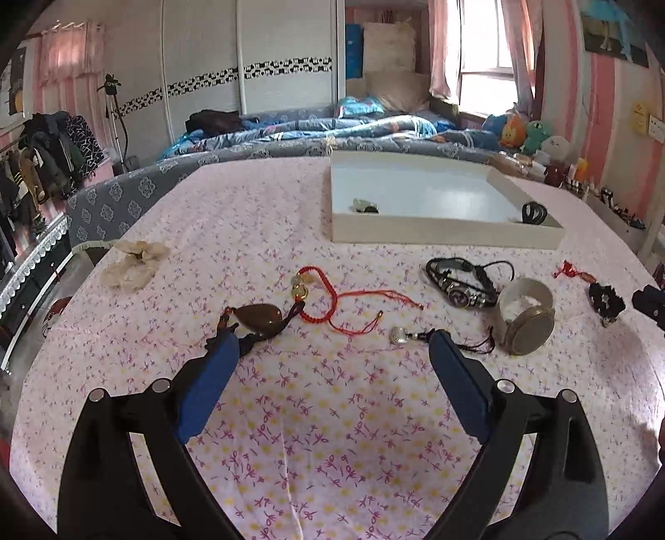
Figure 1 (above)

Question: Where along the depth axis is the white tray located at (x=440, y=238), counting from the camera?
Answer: Roughly 26.1 cm from the viewpoint.

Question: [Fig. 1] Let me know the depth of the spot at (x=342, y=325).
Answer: The spot at (x=342, y=325) sits about 18.6 cm away.

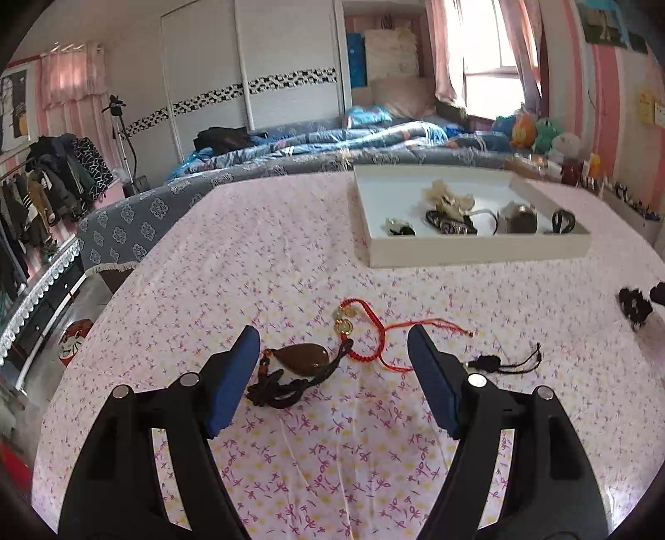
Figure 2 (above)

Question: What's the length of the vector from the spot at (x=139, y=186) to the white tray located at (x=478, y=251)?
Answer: About 334.2 cm apart.

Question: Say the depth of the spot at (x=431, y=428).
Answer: I'd say 12.3 cm.

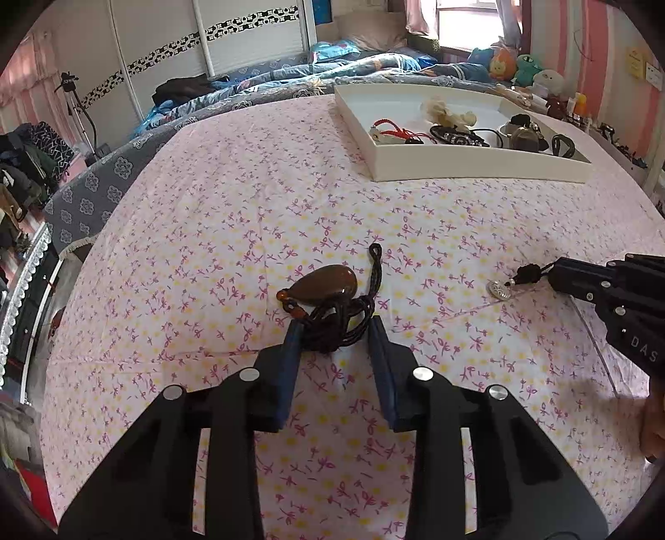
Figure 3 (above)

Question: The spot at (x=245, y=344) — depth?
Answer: 12.8 cm from the camera.

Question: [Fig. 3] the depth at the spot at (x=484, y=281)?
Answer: Approximately 14.1 cm.

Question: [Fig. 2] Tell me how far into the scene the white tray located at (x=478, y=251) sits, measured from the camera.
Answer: 23.3 cm from the camera.

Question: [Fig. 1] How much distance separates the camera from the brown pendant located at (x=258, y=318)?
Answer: 18.1 cm.

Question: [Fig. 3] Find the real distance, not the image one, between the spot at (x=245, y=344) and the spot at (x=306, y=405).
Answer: It's about 4.7 cm.

